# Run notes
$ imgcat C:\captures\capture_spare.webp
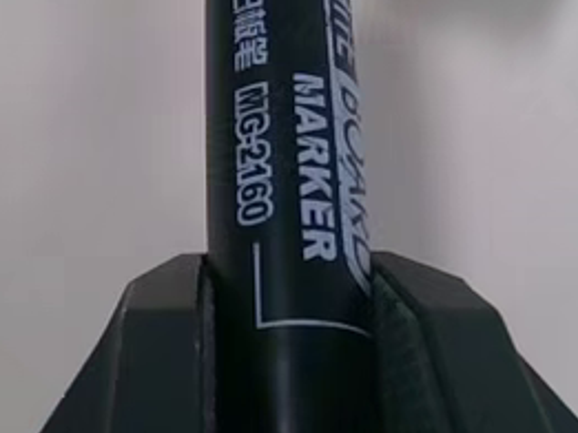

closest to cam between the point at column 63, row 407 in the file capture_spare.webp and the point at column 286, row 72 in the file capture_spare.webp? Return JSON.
{"estimate": "point at column 63, row 407 in the file capture_spare.webp"}
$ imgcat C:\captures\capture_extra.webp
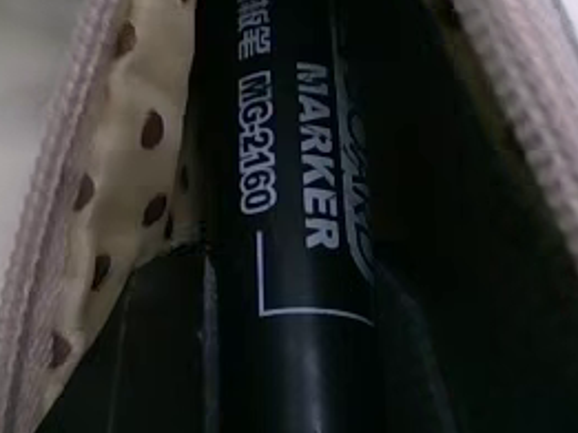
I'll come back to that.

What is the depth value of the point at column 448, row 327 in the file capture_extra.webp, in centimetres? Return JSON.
{"estimate_cm": 7.7}
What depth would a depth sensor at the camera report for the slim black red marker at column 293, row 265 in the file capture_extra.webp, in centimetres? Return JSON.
{"estimate_cm": 8.5}
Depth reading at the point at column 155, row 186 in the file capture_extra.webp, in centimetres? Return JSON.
{"estimate_cm": 9.0}
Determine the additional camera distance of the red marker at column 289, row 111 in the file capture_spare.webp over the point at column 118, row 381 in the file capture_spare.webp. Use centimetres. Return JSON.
{"estimate_cm": 2.4}
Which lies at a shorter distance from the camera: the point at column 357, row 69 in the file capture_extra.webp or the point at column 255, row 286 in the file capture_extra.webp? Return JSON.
{"estimate": "point at column 255, row 286 in the file capture_extra.webp"}
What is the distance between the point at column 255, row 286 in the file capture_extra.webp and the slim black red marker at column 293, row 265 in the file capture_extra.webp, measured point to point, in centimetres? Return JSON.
{"estimate_cm": 0.4}
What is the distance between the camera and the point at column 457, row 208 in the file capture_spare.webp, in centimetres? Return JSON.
{"estimate_cm": 15.0}
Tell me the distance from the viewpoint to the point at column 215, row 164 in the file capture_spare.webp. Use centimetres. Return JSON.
{"estimate_cm": 9.3}
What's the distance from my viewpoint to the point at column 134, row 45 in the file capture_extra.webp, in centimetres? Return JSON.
{"estimate_cm": 8.2}
